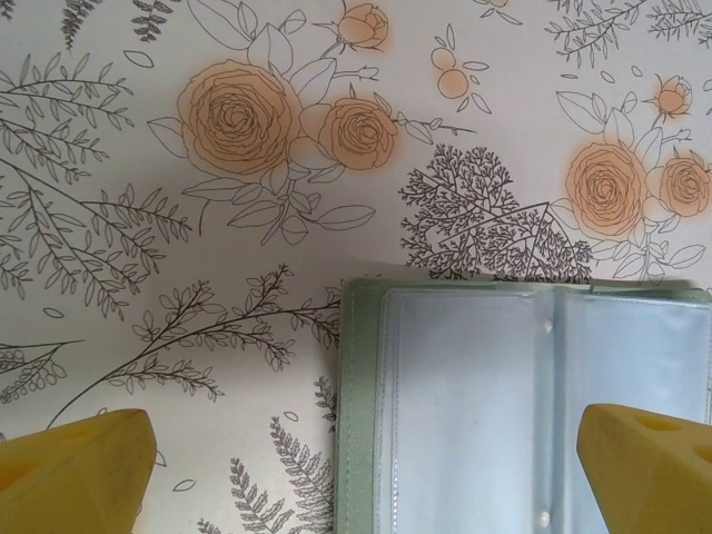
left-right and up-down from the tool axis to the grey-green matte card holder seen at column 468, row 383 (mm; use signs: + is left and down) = (-38, 37)
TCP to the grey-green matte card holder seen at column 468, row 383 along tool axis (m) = 0.056
